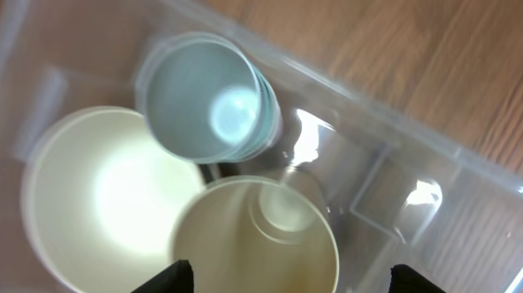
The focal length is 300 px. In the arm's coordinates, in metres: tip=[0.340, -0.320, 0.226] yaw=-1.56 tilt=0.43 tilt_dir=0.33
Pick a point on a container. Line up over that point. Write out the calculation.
Container: pixel (432, 211)
Spot straight below the gripper: (323, 188)
Error right in the picture ≈ 0.113 m
Error up in the picture ≈ -0.021 m
Picture right, in the arm's axes = (cos(yaw), sin(yaw)) = (cos(-1.56), sin(-1.56)) = (0.011, -1.000)
Picture up, in the arm's axes = (-sin(yaw), cos(yaw)) = (1.000, 0.011)
Move = error right * picture right + error up * picture up = 0.113 * (0.011, -1.000) + (-0.021) * (1.000, 0.011) = (-0.020, -0.113) m
Target = tip + move = (0.340, -0.320) + (-0.020, -0.113) = (0.320, -0.433) m
Length of the move = sqrt((-0.020)^2 + (-0.113)^2) = 0.115 m
Lined up before moving (within 0.02 m)? 0.115 >= 0.02, so no
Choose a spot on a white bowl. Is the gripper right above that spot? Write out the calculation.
White bowl: pixel (110, 189)
Spot straight below the gripper: (323, 188)
Error right in the picture ≈ -0.221 m
Error up in the picture ≈ -0.003 m
Picture right, in the arm's axes = (cos(yaw), sin(yaw)) = (cos(-1.56), sin(-1.56)) = (0.011, -1.000)
Picture up, in the arm's axes = (-sin(yaw), cos(yaw)) = (1.000, 0.011)
Move = error right * picture right + error up * picture up = -0.221 * (0.011, -1.000) + (-0.003) * (1.000, 0.011) = (-0.005, 0.221) m
Target = tip + move = (0.340, -0.320) + (-0.005, 0.221) = (0.335, -0.099) m
Length of the move = sqrt((-0.005)^2 + 0.221^2) = 0.221 m
Lined up (within 0.02 m)? 0.221 >= 0.02, so no
